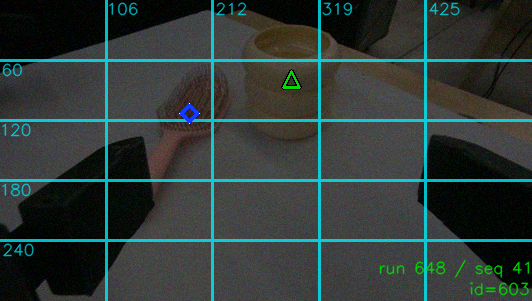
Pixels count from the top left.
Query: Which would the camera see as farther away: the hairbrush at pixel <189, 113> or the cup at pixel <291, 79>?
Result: the hairbrush
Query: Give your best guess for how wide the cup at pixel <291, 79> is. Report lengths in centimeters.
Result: ~9.6 centimetres
